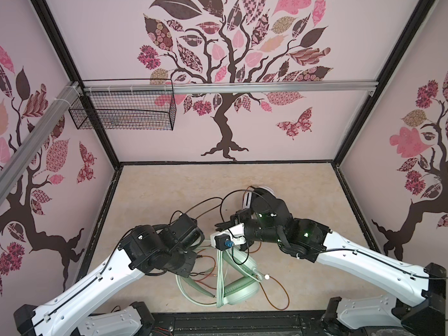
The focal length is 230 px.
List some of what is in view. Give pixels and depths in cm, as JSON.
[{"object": "black wire basket", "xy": [118, 100], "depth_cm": 94.5}, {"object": "black base rail", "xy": [286, 326], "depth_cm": 77.4}]
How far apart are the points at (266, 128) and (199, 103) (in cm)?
34.4
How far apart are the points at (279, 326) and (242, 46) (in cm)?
97.8
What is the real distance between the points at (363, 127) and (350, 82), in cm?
24.1
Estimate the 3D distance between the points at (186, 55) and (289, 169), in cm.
72.8
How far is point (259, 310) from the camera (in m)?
0.804
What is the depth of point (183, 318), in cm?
78.6
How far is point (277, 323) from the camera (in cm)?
77.7
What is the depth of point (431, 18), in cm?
74.5
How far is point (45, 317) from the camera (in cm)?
38.9
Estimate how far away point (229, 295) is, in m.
0.597
